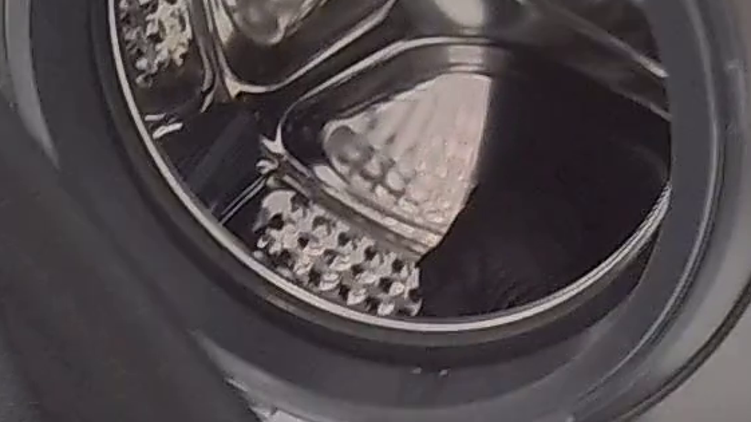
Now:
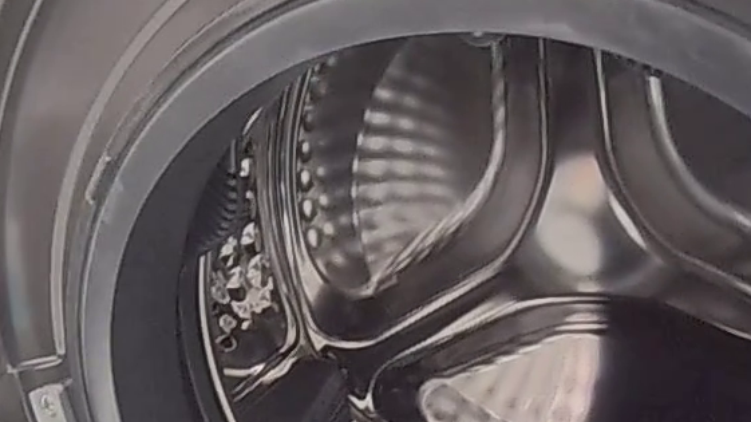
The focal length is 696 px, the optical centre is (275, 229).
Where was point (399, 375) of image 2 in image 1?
[305, 117]
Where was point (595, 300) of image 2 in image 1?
[473, 44]
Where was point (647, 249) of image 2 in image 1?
[524, 4]
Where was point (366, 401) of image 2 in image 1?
[275, 142]
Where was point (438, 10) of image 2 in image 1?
out of view
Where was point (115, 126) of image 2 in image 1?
out of view
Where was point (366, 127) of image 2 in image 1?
out of view
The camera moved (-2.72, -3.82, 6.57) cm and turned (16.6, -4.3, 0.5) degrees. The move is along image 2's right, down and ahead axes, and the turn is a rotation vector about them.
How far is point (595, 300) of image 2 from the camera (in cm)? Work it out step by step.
Same point in image 1: (473, 44)
Lens distortion: too large to triangulate
Estimated depth ≈ 43.2 cm
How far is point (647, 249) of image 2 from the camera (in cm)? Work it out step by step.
Same point in image 1: (524, 4)
Lens distortion: too large to triangulate
Estimated depth ≈ 40.2 cm
